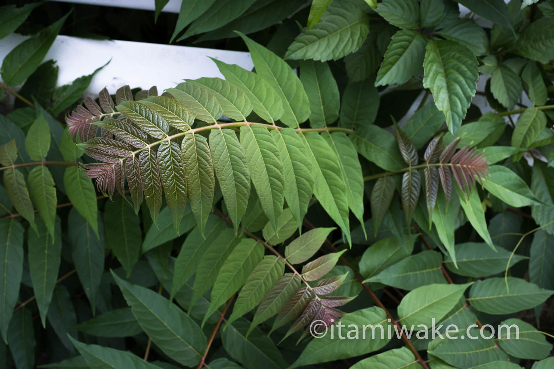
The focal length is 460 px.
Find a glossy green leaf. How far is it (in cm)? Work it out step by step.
Position in the image: (230, 172)
Edge pixels: (221, 130), (237, 228)
Apparent size = √((237 - 221)² + (228 - 130)²) = 99 px
Physical size ≈ 7.8 cm
Distance = focal length × physical size / apparent size = 460 × 7.8 / 99 = 36.2 cm
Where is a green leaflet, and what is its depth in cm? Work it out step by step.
Position in the image: (329, 181)
Edge pixels: (312, 132), (349, 241)
Apparent size = √((349 - 312)² + (241 - 132)²) = 115 px
Physical size ≈ 10.8 cm
Distance = focal length × physical size / apparent size = 460 × 10.8 / 115 = 43.2 cm
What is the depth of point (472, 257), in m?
0.569
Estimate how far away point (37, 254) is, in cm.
50.5
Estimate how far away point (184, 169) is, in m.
0.346
